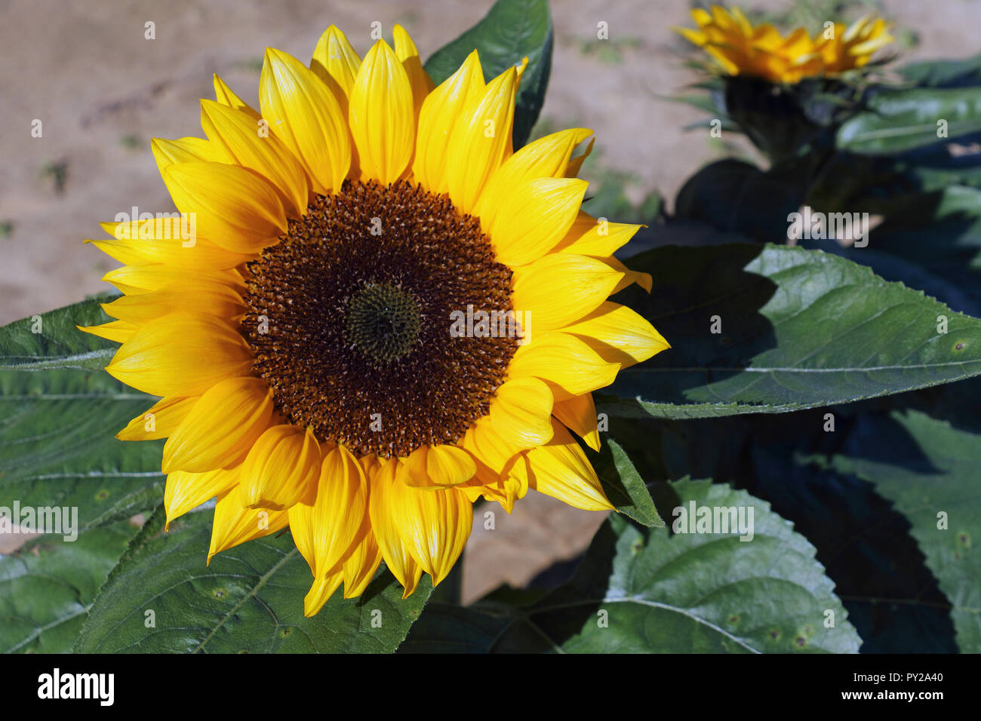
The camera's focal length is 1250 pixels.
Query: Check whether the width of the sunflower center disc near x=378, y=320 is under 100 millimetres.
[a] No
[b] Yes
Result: b
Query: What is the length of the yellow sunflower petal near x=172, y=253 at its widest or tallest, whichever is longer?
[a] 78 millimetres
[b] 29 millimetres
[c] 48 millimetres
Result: c
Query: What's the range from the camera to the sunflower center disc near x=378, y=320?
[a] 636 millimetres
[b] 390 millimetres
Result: b
